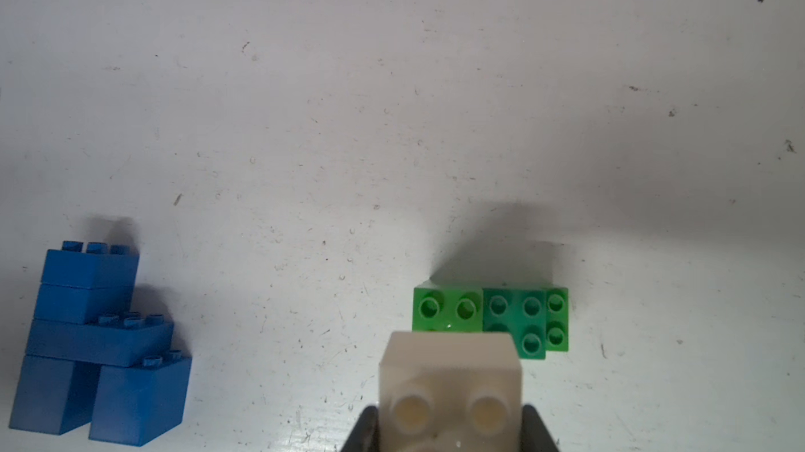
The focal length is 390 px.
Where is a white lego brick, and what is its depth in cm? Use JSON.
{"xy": [450, 376], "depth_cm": 8.4}
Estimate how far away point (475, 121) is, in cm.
26.2
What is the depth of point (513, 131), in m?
0.26
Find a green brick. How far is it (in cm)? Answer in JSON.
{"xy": [446, 307], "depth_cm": 17.3}
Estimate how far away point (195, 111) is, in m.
0.27
